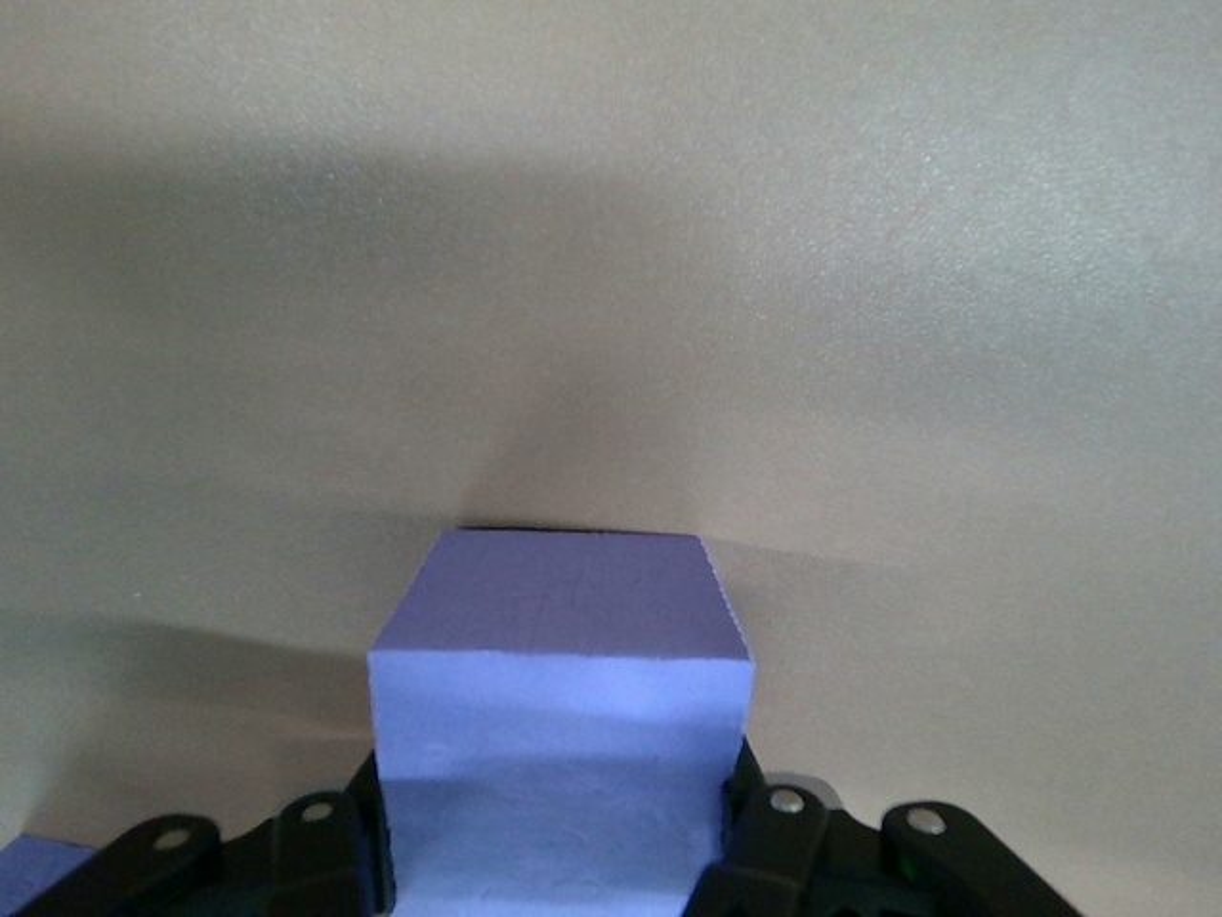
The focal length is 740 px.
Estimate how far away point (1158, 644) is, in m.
0.172
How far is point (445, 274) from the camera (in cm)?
15.5
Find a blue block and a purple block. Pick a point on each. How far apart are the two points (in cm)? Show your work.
Blue block: pixel (35, 864), depth ≈ 20.3 cm
Purple block: pixel (562, 673), depth ≈ 11.0 cm
Offset in the image plane ≈ 17.2 cm
Depth offset = 20.3 − 11.0 = 9.3 cm
Distance = √(offset in the image plane² + depth offset²) = √(17.2² + 9.3²) = 19.6 cm
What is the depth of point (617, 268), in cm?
15.3
